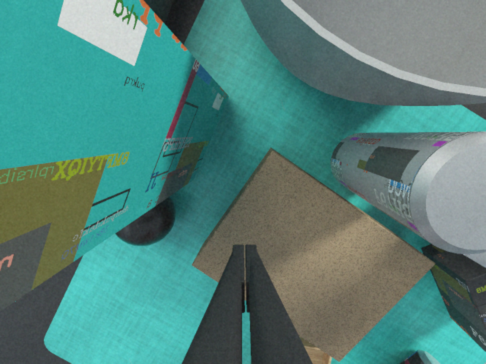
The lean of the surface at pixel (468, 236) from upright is 90°.
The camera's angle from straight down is 12°.
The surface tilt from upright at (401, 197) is 0°.
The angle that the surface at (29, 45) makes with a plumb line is 0°.
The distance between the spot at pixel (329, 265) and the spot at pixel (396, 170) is 114 millimeters.
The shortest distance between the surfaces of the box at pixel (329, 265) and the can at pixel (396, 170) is 9 millimeters.
